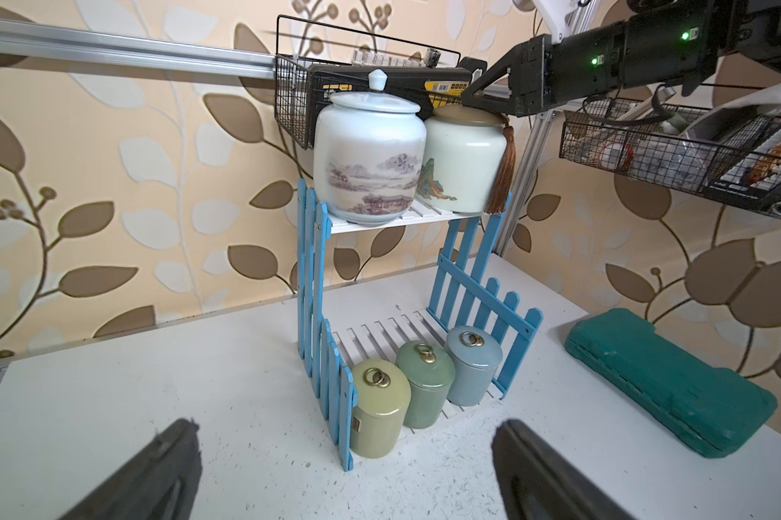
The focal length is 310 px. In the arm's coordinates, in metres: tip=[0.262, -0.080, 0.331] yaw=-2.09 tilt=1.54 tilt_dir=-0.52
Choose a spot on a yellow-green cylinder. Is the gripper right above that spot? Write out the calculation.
Yellow-green cylinder: at (379, 416)
Going straight down, the gripper lands: below the picture
Offset right in the picture ~ 0.055 m
Offset up in the picture ~ 0.171 m
Picture right, in the arm's axes = (cos(yaw), sin(yaw)) = (cos(-2.09), sin(-2.09)) = (-0.496, -0.868)
Picture up, in the arm's axes = (-sin(yaw), cos(yaw)) = (0.868, -0.496)
Move = offset right * picture right + offset up * picture up = 0.055 * (-0.496, -0.868) + 0.171 * (0.868, -0.496) = (0.121, -0.133) m
Goal = tip + move = (0.262, -0.080) + (0.121, -0.133) = (0.383, -0.213) m
Distance to move = sqrt(0.121**2 + (-0.133)**2) = 0.180 m
Lined up (within 0.02 m)? 0.180 >= 0.02, so no
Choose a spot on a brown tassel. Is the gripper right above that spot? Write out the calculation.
Brown tassel: at (501, 176)
Going straight down, the gripper lands: below the picture
Offset right in the picture ~ 0.194 m
Offset up in the picture ~ 0.334 m
Picture right, in the arm's axes = (cos(yaw), sin(yaw)) = (cos(-2.09), sin(-2.09)) = (-0.496, -0.868)
Picture up, in the arm's axes = (-sin(yaw), cos(yaw)) = (0.868, -0.496)
Move = offset right * picture right + offset up * picture up = 0.194 * (-0.496, -0.868) + 0.334 * (0.868, -0.496) = (0.194, -0.334) m
Goal = tip + move = (0.262, -0.080) + (0.194, -0.334) = (0.456, -0.414) m
Distance to move = sqrt(0.194**2 + (-0.334)**2) = 0.386 m
Lined up (within 0.02 m)? 0.386 >= 0.02, so no
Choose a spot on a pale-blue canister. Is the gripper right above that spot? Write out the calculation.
Pale-blue canister: at (368, 167)
Going straight down, the gripper lands: below the picture
Offset right in the picture ~ 0.017 m
Offset up in the picture ~ 0.249 m
Picture right, in the arm's axes = (cos(yaw), sin(yaw)) = (cos(-2.09), sin(-2.09)) = (-0.496, -0.868)
Picture up, in the arm's axes = (-sin(yaw), cos(yaw)) = (0.868, -0.496)
Move = offset right * picture right + offset up * picture up = 0.017 * (-0.496, -0.868) + 0.249 * (0.868, -0.496) = (0.208, -0.138) m
Goal = tip + move = (0.262, -0.080) + (0.208, -0.138) = (0.470, -0.218) m
Distance to move = sqrt(0.208**2 + (-0.138)**2) = 0.250 m
Lined up (within 0.02 m)? 0.250 >= 0.02, so no
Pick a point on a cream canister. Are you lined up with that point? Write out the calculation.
Cream canister: at (459, 161)
Going straight down, the gripper lands: below the picture
Offset right in the picture ~ 0.134 m
Offset up in the picture ~ 0.331 m
Picture right, in the arm's axes = (cos(yaw), sin(yaw)) = (cos(-2.09), sin(-2.09)) = (-0.496, -0.868)
Picture up, in the arm's axes = (-sin(yaw), cos(yaw)) = (0.868, -0.496)
Move = offset right * picture right + offset up * picture up = 0.134 * (-0.496, -0.868) + 0.331 * (0.868, -0.496) = (0.221, -0.280) m
Goal = tip + move = (0.262, -0.080) + (0.221, -0.280) = (0.483, -0.360) m
Distance to move = sqrt(0.221**2 + (-0.280)**2) = 0.357 m
Lined up (within 0.02 m)? 0.357 >= 0.02, so no
